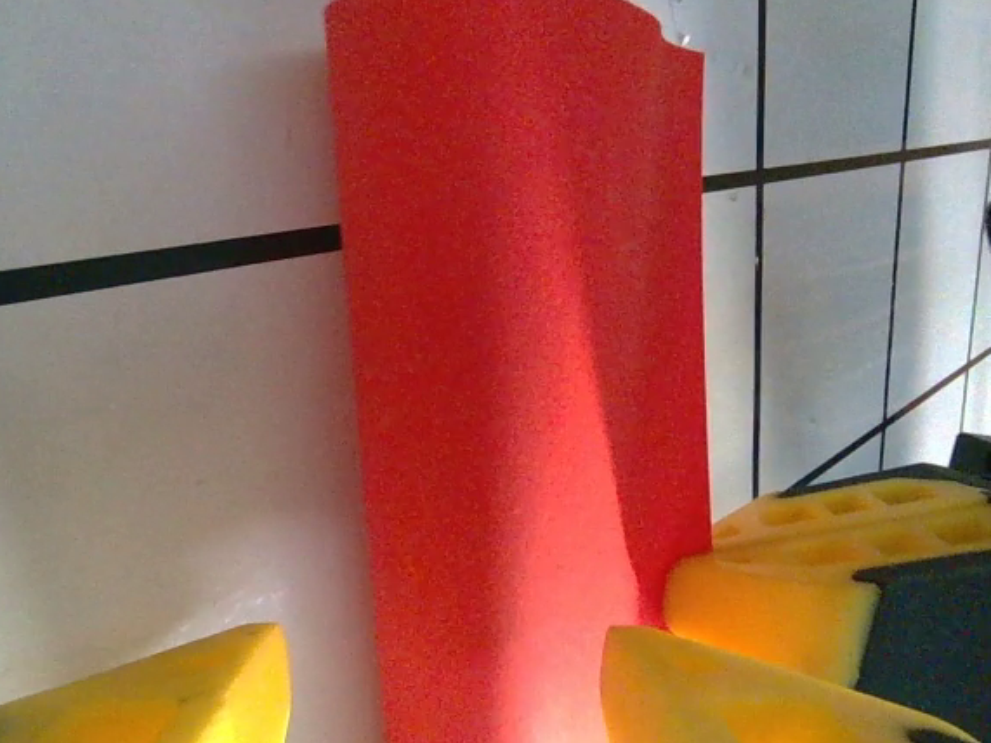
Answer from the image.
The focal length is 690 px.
What is the full left/right, up/down, forward/back move of the jaws toward the sheet located at (523, 420) in metres?
0.012 m right, 0.026 m up, 0.019 m forward
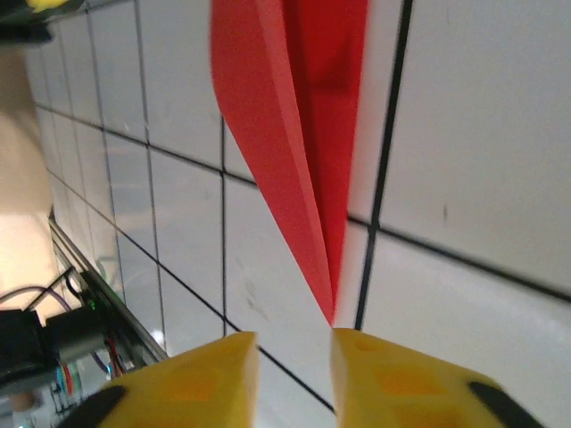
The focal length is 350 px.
What is the full left/right, up/down, forward/back move of the jaws toward the plane located at (294, 134) in metres?
0.002 m right, 0.037 m up, 0.084 m forward
